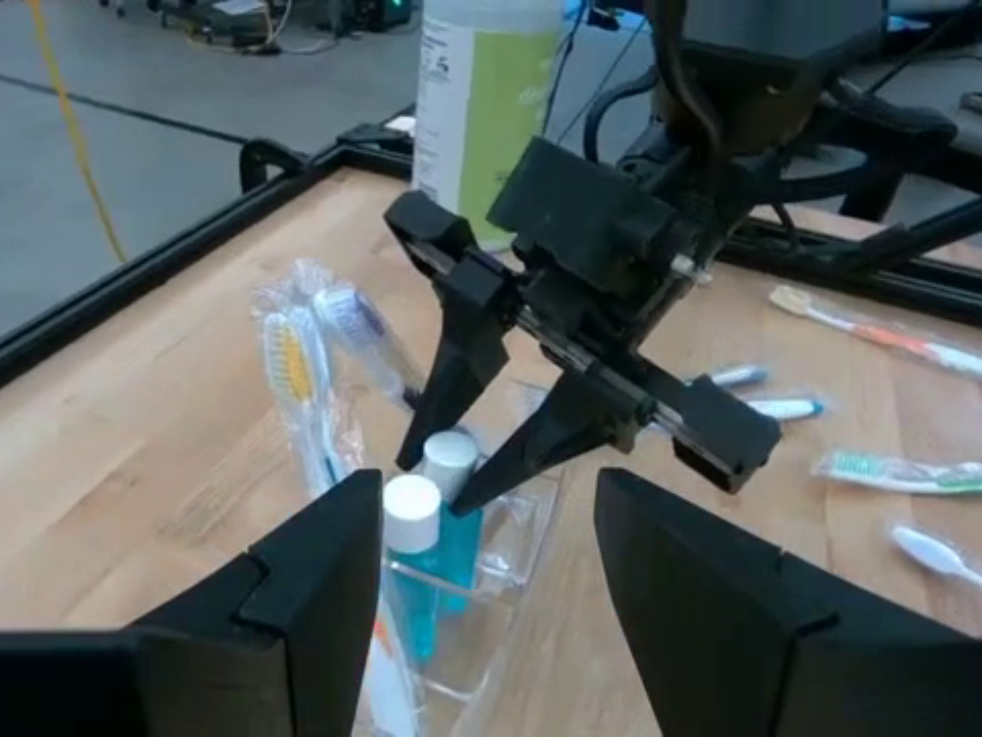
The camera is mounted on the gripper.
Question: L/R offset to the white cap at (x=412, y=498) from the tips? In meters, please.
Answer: Left 0.015 meters

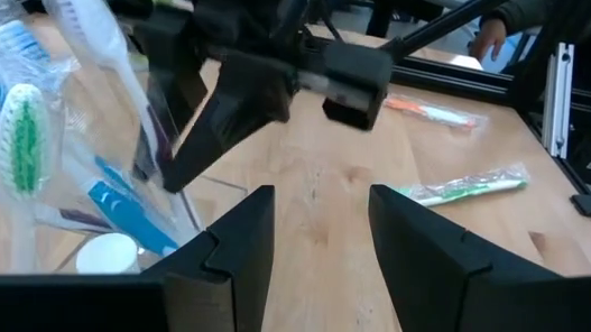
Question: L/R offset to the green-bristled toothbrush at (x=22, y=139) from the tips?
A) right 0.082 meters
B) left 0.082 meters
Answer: B

